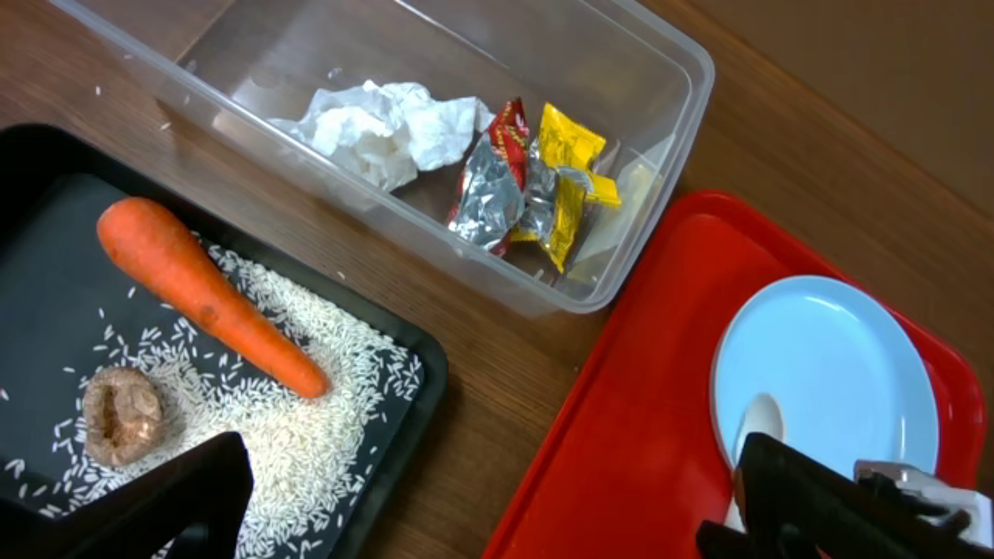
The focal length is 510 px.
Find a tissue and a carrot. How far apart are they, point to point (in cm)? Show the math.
Tissue: pixel (381, 126), depth ≈ 28.7 cm
Carrot: pixel (210, 295), depth ≈ 27.2 cm
Difference in the image plane ≈ 13.1 cm
Depth difference = 28.7 − 27.2 = 1.5 cm
Distance = √(difference in the image plane² + depth difference²) = √(13.1² + 1.5²) = 13.2 cm
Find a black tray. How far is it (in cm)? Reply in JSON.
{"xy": [413, 365], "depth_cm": 31.4}
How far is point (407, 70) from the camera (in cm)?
36.0
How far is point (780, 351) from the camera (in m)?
0.372
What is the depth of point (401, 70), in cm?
35.9
